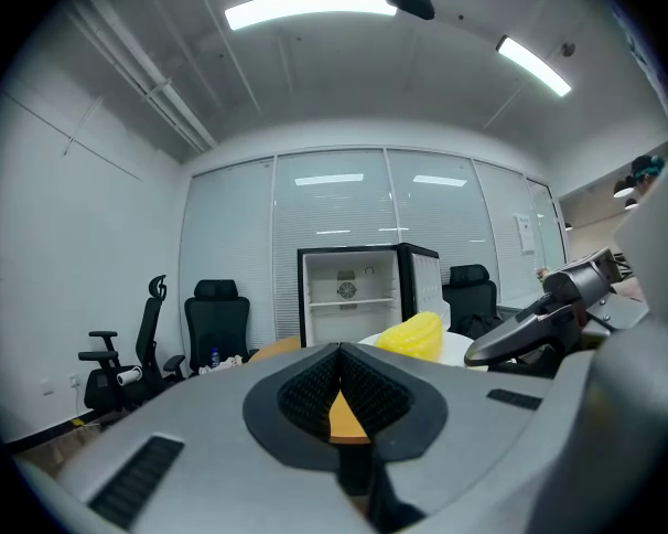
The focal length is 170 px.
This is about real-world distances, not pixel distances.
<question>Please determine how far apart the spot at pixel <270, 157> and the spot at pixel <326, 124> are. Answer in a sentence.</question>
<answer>Measured point to point, the spot at pixel <270, 157> and the spot at pixel <326, 124> are 2.3 feet apart.</answer>
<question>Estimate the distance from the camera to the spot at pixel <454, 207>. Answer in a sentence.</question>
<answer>The scene depth at the spot at pixel <454, 207> is 4.3 feet.</answer>
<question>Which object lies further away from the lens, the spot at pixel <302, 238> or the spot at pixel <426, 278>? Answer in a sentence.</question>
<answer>Checking the spot at pixel <302, 238> against the spot at pixel <426, 278>, the farther from the camera turns out to be the spot at pixel <302, 238>.</answer>
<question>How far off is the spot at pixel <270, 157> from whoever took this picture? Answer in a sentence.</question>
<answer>From the lens, the spot at pixel <270, 157> is about 4.7 feet away.</answer>
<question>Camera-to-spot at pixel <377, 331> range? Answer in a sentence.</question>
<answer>The estimated depth of the spot at pixel <377, 331> from the camera is 2.6 feet.</answer>
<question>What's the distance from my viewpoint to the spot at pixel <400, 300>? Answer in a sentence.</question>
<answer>The range from the camera to the spot at pixel <400, 300> is 2.0 feet.</answer>
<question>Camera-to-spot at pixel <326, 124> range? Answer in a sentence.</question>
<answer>The spot at pixel <326, 124> has a depth from the camera of 4.7 feet.</answer>
